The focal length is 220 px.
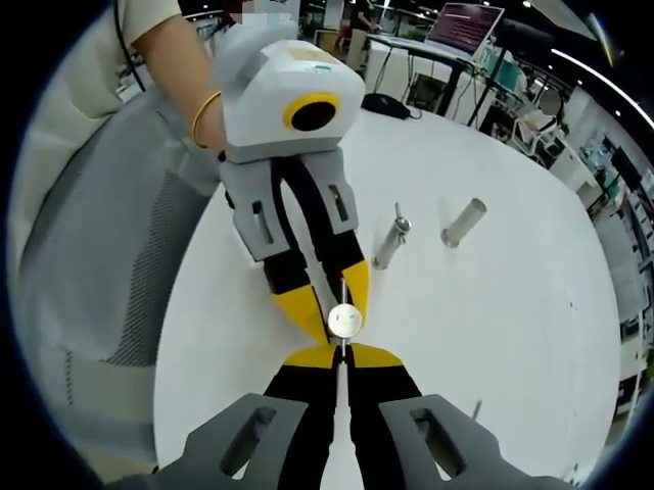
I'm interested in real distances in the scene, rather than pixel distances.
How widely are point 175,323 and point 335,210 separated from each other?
177 mm

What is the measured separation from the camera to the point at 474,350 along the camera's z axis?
16.7cm

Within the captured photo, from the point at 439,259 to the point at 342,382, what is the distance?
157 millimetres

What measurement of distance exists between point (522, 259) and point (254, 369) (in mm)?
358

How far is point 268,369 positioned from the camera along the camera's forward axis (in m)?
0.15

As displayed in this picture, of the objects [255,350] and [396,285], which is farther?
[396,285]

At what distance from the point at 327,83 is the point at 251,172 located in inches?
2.61

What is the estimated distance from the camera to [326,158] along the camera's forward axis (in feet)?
0.45

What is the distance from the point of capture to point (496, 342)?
17.1 cm

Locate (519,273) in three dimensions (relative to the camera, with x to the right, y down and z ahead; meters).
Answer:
(0.251, 0.033, 0.219)

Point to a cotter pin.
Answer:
(344,355)

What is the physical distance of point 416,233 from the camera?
0.23 m

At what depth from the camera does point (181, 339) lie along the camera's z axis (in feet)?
0.48

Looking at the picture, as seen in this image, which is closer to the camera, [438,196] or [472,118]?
[438,196]

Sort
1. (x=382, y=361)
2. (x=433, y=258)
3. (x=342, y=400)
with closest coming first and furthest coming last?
(x=382, y=361) < (x=342, y=400) < (x=433, y=258)

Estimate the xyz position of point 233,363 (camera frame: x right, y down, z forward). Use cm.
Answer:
(-8.5, 9.4, 14.5)

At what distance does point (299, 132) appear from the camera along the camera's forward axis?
0.09 metres

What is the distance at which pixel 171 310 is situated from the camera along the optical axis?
15.6 centimetres
